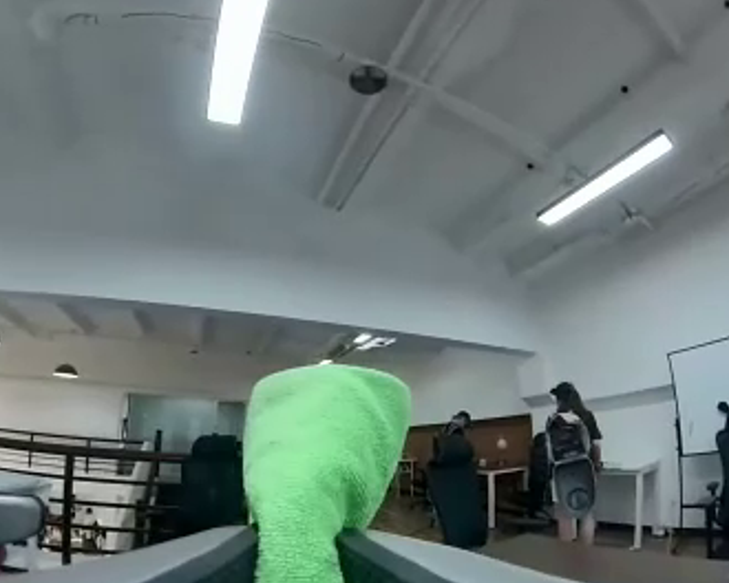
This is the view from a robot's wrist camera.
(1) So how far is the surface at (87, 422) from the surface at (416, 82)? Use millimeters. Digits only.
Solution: 6134
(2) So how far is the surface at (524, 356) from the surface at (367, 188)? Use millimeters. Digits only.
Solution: 2682
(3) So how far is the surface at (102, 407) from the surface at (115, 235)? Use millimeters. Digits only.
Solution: 3856
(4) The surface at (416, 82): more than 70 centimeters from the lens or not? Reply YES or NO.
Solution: YES
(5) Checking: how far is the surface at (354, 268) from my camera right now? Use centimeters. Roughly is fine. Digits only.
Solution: 306
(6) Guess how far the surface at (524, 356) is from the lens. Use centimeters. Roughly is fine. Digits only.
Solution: 395
